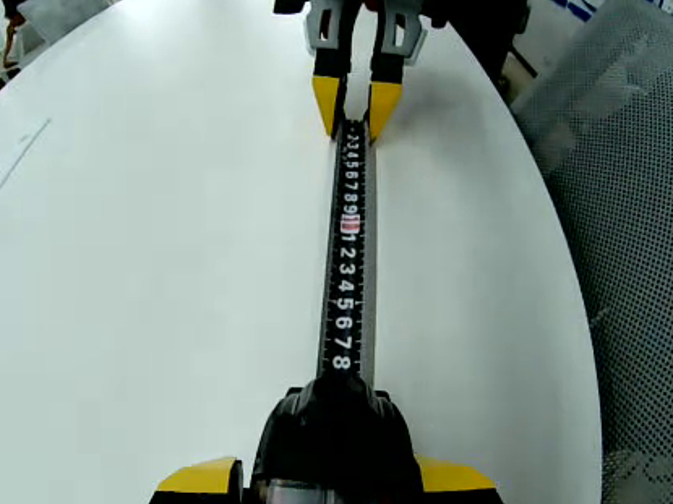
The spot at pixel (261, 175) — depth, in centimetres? Depth: 23.7 centimetres.
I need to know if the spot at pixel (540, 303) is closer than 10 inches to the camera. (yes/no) yes
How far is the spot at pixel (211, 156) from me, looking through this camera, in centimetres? Maybe 25.2 centimetres.
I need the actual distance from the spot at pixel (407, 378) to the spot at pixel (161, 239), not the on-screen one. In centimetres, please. Somewhere around 17.4 centimetres.
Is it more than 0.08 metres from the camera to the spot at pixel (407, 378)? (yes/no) yes
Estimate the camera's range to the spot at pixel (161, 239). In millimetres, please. I'd say 208 millimetres.
